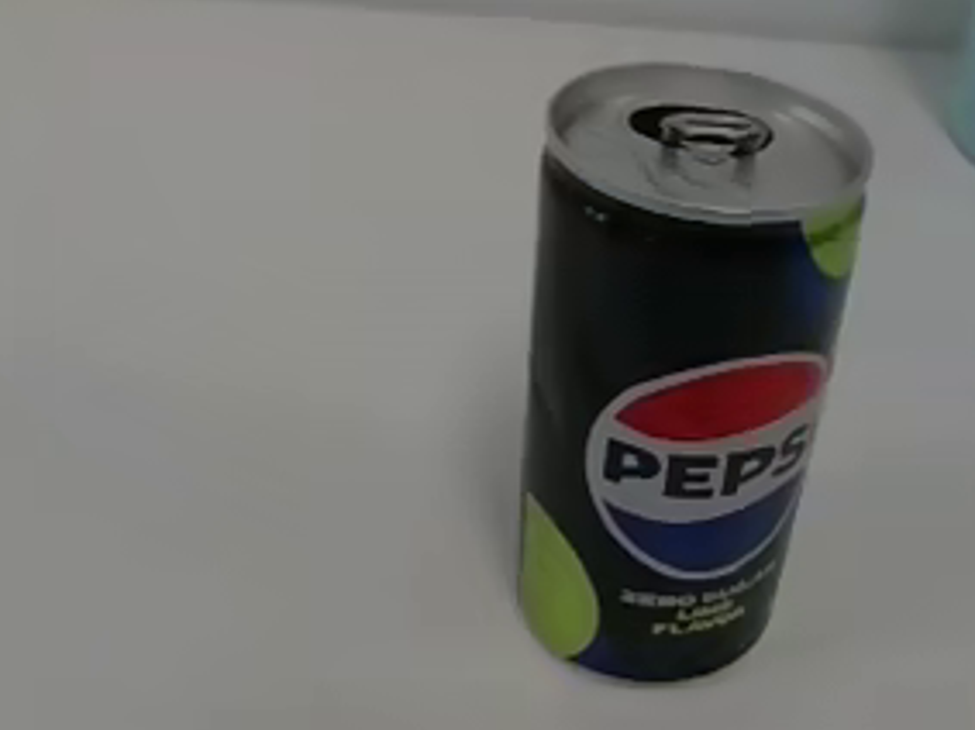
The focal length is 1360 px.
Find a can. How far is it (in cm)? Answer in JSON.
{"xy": [694, 277], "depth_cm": 20.2}
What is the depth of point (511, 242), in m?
0.39
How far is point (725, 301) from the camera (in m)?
0.20
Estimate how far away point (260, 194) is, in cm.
39.2
